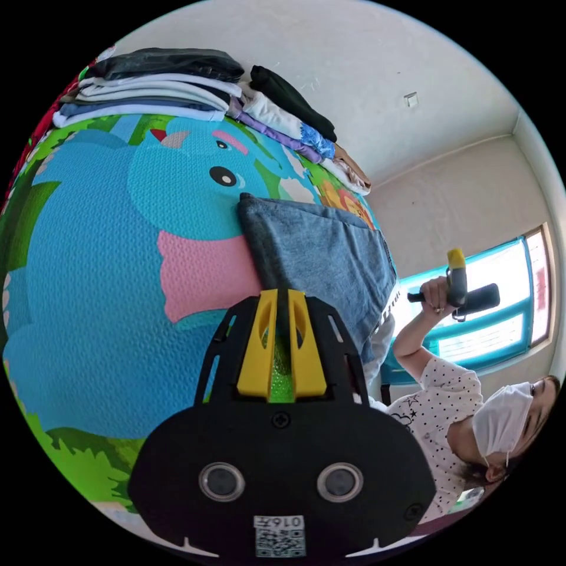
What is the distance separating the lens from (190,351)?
0.523 feet

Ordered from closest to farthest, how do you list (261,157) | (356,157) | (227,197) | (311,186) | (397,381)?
(227,197) < (261,157) < (311,186) < (356,157) < (397,381)

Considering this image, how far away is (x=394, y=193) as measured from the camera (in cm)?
171.0

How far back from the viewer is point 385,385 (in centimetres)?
233.2

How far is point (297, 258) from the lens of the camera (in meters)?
0.304

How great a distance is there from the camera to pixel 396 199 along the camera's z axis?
1721 millimetres

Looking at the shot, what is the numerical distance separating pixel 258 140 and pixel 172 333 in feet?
1.854

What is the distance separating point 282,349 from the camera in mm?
249

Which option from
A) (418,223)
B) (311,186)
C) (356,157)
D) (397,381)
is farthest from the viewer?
(397,381)

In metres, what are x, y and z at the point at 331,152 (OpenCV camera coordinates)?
(0.205, -0.584, 0.562)

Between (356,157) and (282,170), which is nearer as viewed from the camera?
(282,170)

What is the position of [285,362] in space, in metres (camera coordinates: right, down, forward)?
(0.001, 0.118, 0.245)

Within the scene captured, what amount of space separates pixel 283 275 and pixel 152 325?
0.613 ft

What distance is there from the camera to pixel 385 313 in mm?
671

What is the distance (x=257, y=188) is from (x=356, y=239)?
371 mm

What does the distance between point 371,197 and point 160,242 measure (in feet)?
8.328

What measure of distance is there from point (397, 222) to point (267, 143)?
2.115 meters

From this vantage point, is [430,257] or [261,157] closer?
[261,157]

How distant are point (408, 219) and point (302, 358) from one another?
2466mm

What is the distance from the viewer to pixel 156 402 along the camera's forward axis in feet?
0.375

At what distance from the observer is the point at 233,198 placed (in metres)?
0.265

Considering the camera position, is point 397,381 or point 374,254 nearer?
point 374,254

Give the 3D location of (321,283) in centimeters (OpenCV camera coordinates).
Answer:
(7.7, -0.9, 33.7)
